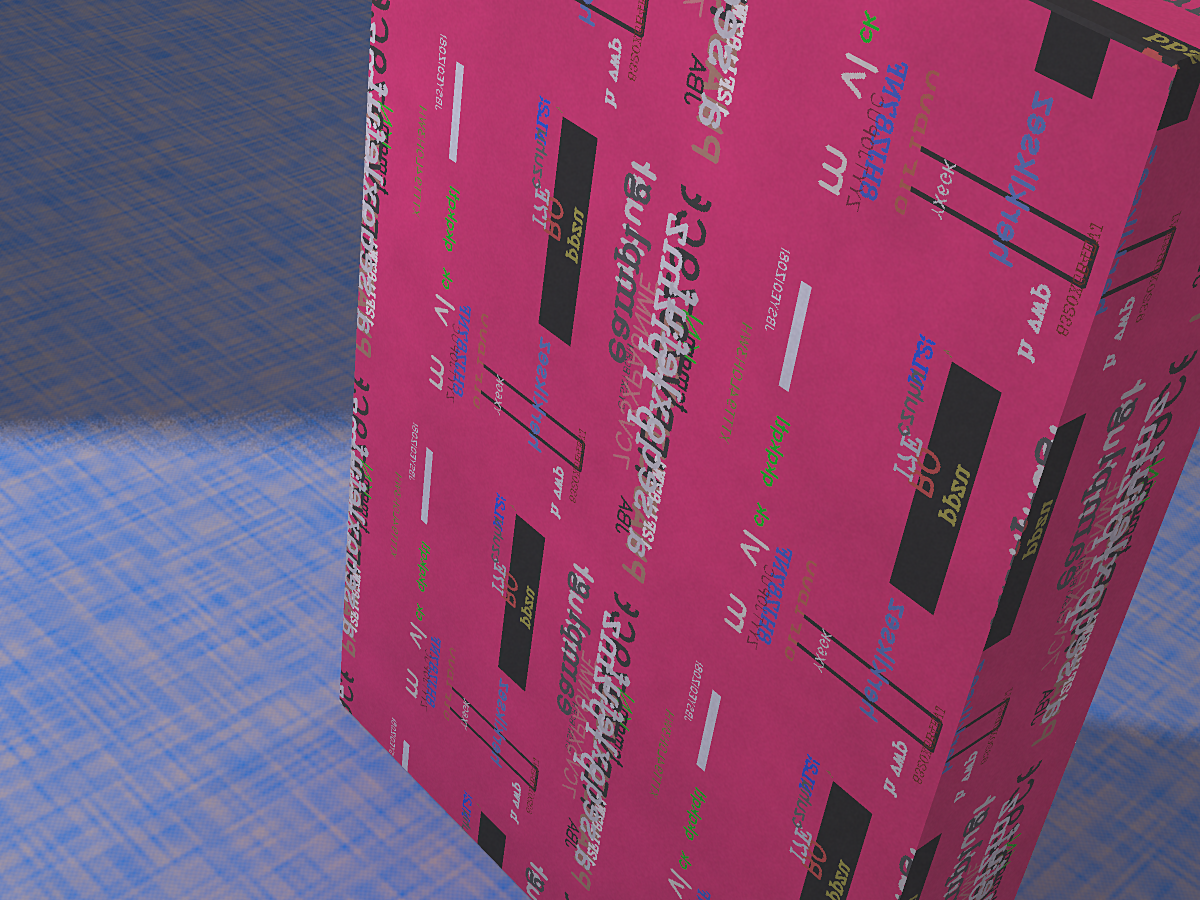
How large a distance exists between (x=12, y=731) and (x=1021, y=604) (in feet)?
1.009

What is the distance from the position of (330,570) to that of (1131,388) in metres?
0.329

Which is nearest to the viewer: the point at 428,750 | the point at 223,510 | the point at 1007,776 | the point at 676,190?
the point at 676,190

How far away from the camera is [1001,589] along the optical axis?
0.312 metres

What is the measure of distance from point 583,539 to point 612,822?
7.6 cm

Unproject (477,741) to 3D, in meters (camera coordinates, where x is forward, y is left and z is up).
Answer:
(0.471, 0.032, -0.077)

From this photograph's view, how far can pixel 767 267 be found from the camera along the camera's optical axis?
0.330m

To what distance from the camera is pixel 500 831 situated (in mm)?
478

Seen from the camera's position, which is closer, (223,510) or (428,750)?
(428,750)

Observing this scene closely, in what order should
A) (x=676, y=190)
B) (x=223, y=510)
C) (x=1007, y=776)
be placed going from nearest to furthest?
(x=676, y=190), (x=1007, y=776), (x=223, y=510)

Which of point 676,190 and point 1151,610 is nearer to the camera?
point 676,190

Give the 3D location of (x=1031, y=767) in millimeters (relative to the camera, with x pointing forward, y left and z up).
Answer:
(372, -90, -66)

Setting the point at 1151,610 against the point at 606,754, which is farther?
the point at 1151,610

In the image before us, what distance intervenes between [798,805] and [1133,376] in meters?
0.124

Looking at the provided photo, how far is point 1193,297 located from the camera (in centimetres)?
30.0

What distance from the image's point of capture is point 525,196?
0.379 m

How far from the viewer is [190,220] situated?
74.1 centimetres

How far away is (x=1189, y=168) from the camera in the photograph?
0.273m

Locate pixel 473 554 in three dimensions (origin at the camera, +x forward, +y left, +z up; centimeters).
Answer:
(44.2, 3.1, -2.6)

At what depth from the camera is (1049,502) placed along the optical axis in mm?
305

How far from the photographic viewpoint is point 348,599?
1.645ft

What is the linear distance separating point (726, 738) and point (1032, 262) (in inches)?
5.69

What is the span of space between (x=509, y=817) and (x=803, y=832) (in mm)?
117
